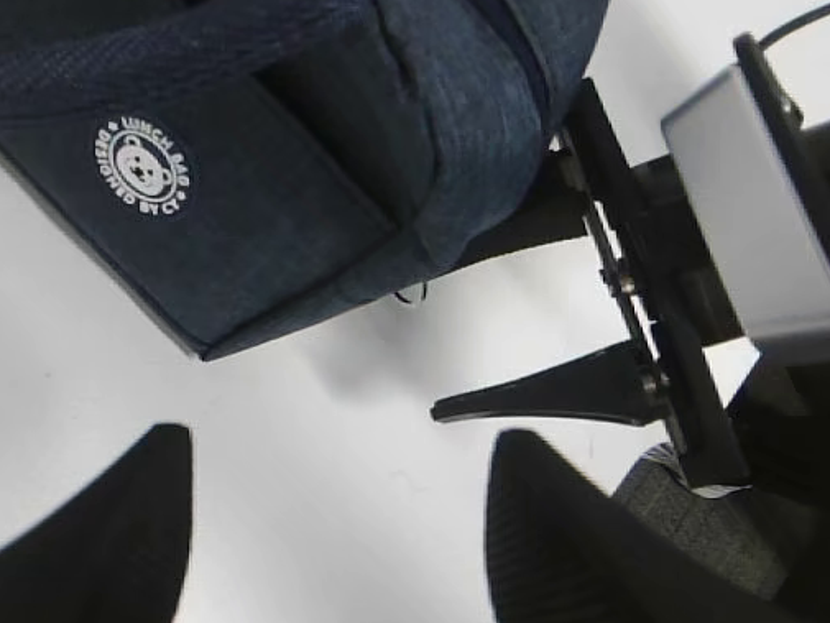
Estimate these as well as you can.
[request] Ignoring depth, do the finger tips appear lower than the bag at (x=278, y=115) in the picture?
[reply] Yes.
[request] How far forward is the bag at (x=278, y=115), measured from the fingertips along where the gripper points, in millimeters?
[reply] 108 millimeters.
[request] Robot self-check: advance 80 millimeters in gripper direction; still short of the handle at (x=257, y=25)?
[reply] No.
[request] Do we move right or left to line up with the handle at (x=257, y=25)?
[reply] Left.
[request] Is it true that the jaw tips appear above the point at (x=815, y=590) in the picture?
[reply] Yes.
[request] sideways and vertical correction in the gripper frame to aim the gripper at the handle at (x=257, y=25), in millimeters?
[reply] 17 millimeters left, 64 millimeters up.
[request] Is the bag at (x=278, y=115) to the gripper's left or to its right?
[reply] Left.
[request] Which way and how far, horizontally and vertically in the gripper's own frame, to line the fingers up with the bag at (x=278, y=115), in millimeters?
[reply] 17 millimeters left, 39 millimeters up.
